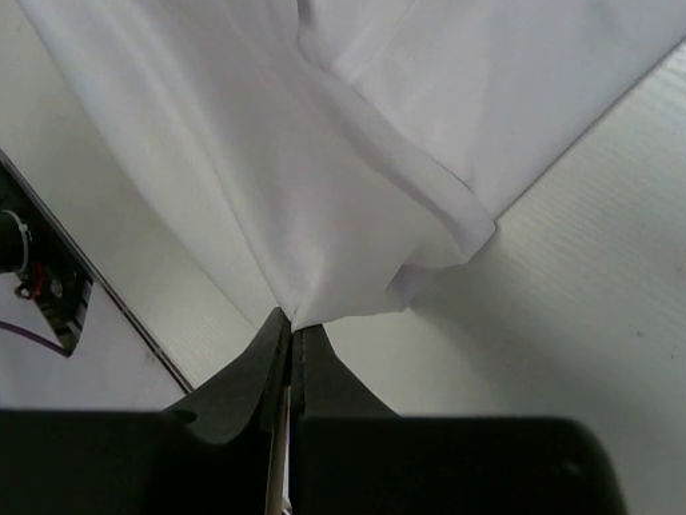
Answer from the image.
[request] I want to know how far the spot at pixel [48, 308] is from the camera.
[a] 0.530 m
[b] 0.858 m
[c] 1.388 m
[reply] [a]
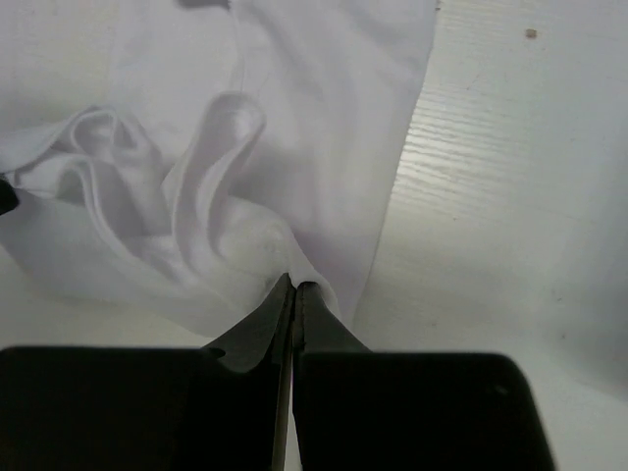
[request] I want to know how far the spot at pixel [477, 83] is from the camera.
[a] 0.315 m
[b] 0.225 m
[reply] [b]
